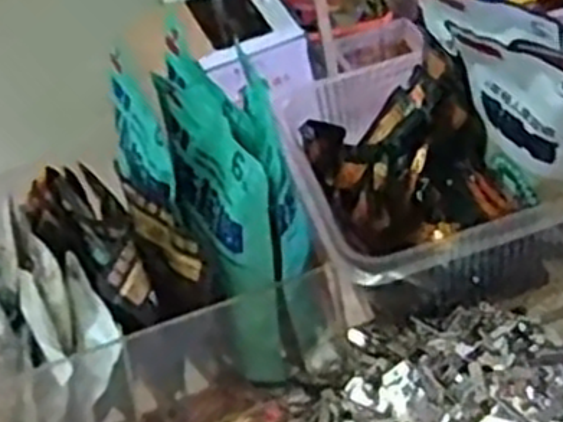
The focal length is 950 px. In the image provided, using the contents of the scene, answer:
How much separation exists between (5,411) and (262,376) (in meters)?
0.14

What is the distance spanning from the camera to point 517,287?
58.9 cm

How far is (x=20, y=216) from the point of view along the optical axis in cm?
57.8

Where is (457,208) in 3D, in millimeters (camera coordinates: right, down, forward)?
(114, -2, 608)

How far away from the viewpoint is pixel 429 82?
2.057ft

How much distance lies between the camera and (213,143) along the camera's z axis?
0.50 metres

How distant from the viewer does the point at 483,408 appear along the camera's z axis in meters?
0.51

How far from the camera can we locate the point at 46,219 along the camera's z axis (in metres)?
0.59

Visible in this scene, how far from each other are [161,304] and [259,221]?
0.246 feet

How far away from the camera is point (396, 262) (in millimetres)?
542

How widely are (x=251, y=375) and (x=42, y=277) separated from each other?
0.422 feet

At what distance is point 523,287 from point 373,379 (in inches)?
4.86

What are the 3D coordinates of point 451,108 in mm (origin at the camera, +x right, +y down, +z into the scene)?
(112, -67, 617)

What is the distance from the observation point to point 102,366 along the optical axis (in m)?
0.53

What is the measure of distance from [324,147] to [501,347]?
0.632ft

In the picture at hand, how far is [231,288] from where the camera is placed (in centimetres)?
52.1

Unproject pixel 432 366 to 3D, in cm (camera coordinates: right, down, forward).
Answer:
(8.5, 8.7, 53.4)

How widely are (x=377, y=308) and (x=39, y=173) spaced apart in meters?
0.22
